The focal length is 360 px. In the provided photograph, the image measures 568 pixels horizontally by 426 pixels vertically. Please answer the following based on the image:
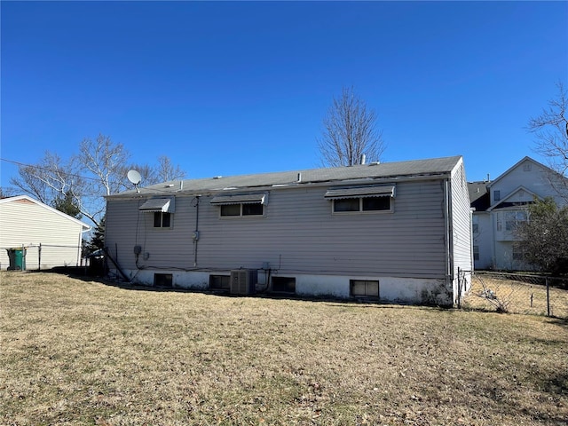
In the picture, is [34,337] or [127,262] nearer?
[34,337]

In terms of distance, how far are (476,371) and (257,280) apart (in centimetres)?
791

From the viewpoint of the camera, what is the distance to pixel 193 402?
11.0 ft

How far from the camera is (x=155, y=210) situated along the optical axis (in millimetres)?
12641

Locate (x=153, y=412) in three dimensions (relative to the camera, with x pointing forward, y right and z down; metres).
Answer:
(3.16, -1.16, 1.77)

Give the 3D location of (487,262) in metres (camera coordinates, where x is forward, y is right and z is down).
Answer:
(26.02, 14.89, 3.60)

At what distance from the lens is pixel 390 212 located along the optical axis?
9977 mm

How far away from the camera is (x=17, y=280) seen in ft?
39.0

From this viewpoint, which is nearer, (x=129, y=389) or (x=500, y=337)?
(x=129, y=389)

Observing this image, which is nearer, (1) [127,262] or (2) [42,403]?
(2) [42,403]

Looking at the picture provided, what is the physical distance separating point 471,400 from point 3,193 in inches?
1574

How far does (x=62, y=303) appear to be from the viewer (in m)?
8.51

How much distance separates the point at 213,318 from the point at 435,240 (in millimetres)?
6037

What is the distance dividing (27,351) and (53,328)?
132cm

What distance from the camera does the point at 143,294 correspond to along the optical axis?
35.1 ft

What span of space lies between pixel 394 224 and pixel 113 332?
7347mm

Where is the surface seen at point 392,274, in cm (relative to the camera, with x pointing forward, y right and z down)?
(985, 301, 171)

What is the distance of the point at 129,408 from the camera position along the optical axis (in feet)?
10.6

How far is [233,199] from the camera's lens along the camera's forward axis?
11.9m

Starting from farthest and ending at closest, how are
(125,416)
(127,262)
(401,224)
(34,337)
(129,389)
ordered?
(127,262) > (401,224) > (34,337) > (129,389) > (125,416)

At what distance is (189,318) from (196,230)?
5.74 m

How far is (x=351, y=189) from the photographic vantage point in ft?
34.2

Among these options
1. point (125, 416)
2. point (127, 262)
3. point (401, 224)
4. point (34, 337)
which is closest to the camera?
point (125, 416)
